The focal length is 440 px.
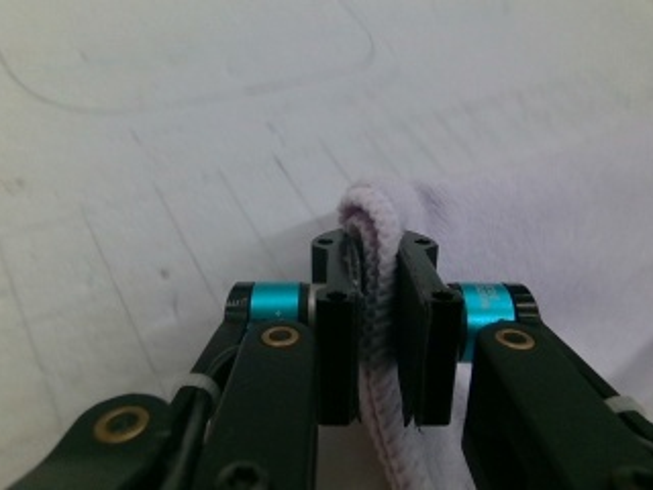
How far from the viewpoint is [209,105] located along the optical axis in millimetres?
148

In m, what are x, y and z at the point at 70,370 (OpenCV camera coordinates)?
(-0.055, 0.027, 0.093)

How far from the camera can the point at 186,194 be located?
12.6cm

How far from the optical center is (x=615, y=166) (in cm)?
20.4

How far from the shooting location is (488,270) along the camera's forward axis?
0.142 m

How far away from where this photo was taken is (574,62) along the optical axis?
0.838ft

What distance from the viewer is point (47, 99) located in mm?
129

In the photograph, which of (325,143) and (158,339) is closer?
(158,339)

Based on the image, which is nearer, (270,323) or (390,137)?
(270,323)

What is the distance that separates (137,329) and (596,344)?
13.5 centimetres

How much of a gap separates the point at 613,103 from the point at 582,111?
0.106ft

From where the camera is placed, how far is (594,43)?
280mm

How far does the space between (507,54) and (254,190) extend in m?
0.177

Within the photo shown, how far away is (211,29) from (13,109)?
78 mm

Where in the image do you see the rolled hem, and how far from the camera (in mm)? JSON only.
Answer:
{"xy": [382, 307], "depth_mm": 92}

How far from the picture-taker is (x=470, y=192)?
0.532 feet

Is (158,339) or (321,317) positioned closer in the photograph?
(321,317)

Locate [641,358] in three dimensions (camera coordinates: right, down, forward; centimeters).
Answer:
(10.2, 3.7, 14.2)
